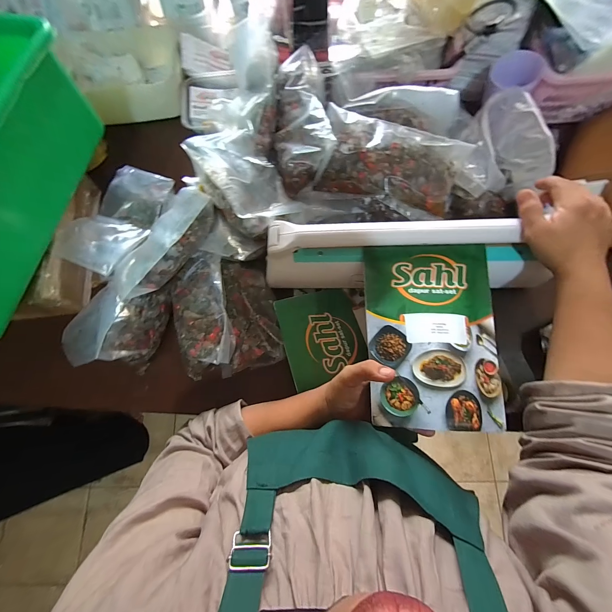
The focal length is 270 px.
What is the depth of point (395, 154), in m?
0.35
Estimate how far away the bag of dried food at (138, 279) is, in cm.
38.7
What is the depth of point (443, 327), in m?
0.30
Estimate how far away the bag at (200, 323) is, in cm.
38.3
